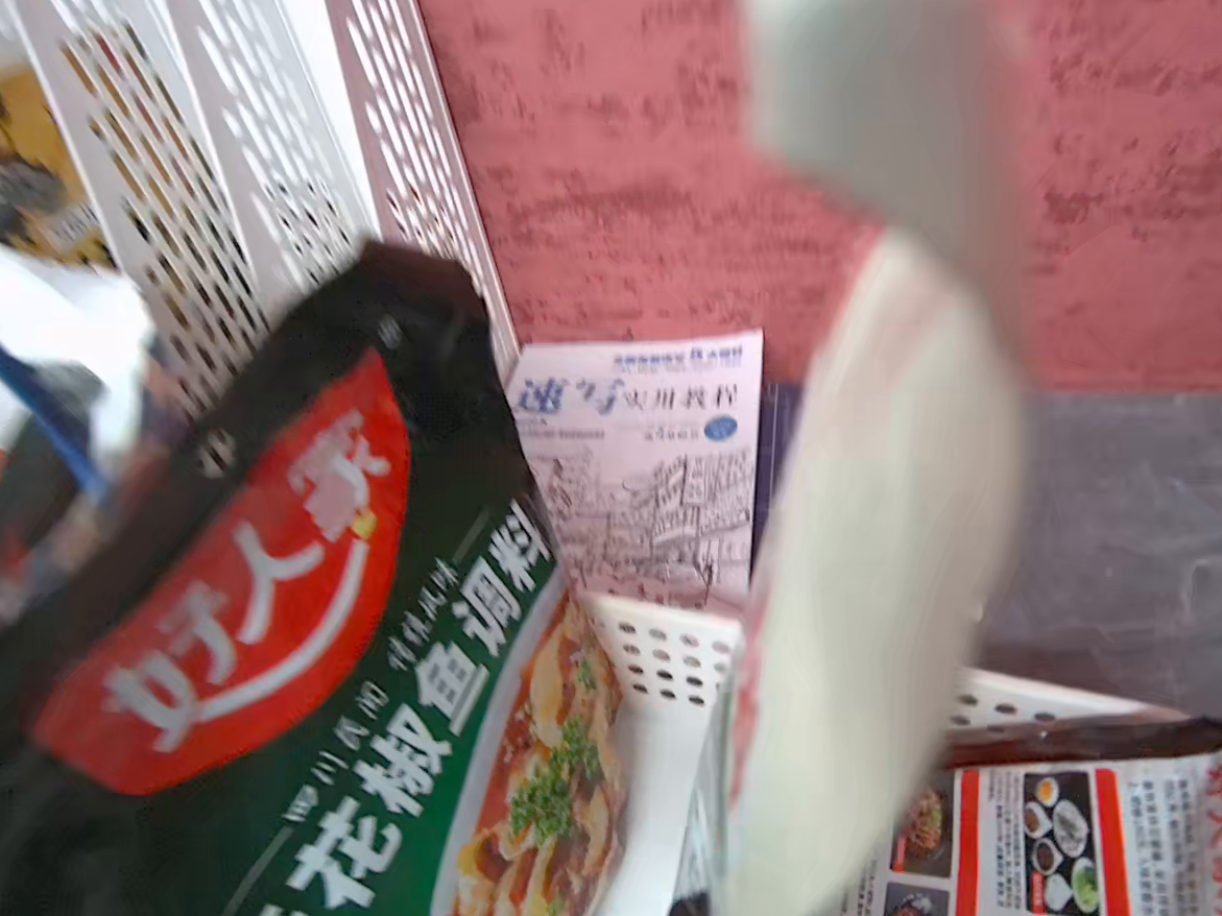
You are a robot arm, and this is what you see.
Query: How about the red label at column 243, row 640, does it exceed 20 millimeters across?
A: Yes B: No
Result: A
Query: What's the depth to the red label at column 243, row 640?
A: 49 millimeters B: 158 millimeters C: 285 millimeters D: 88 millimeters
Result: B
